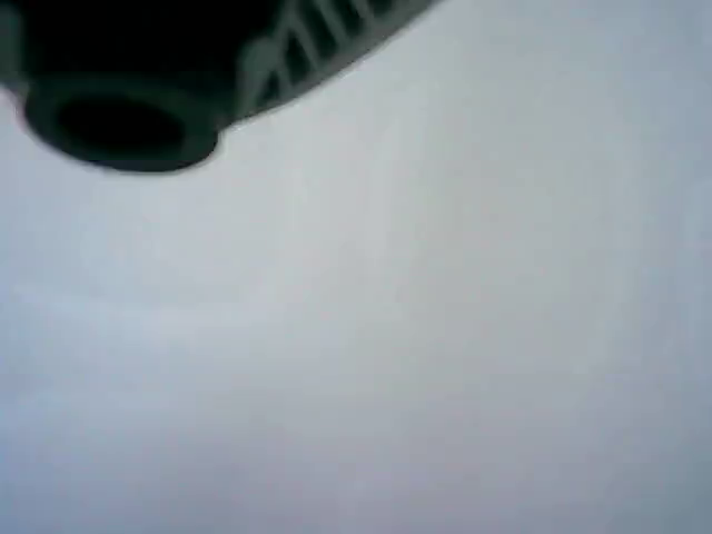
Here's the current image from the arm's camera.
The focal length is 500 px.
Check: the point at (241, 137) nearer than 30 cm to camera? Yes.
What's the z-distance of the point at (266, 129) from the camera, in centimetres? The point at (266, 129) sits about 22.2 cm away.
How far from the point at (612, 511) is the point at (241, 137), in centimetres? Roughly 24.7 cm in a straight line.
